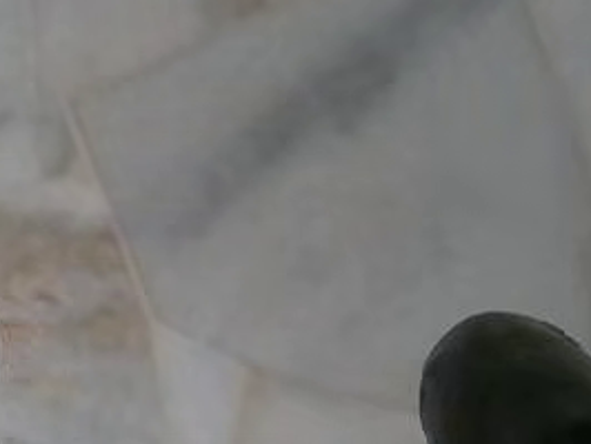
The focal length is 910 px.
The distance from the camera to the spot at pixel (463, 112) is 65 centimeters.
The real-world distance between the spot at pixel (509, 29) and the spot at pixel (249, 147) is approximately 19 centimeters.
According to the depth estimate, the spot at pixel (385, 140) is 65 centimeters from the camera.
